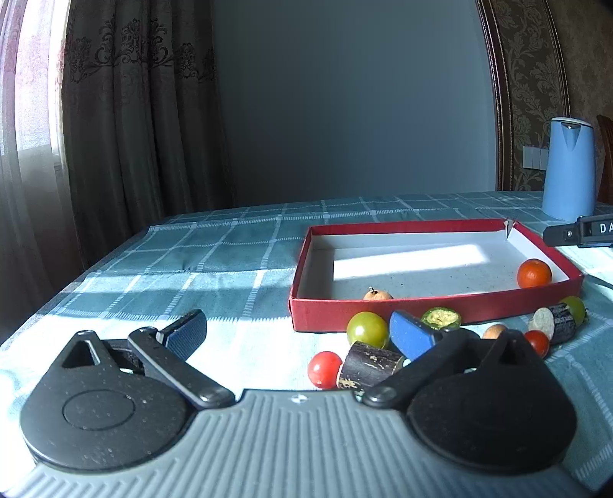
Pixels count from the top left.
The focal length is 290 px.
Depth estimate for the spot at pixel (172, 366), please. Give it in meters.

From the lens, the spot at pixel (172, 366) is about 0.073 metres away.

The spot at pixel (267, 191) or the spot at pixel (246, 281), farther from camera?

Of the spot at pixel (267, 191) and the spot at pixel (246, 281), the one sitting further away is the spot at pixel (267, 191).

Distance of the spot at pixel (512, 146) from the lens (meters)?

Along the camera's viewing axis, the spot at pixel (512, 146) is 0.840 metres out.

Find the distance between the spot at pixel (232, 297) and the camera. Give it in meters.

The depth at the spot at pixel (232, 297) is 0.299 metres.

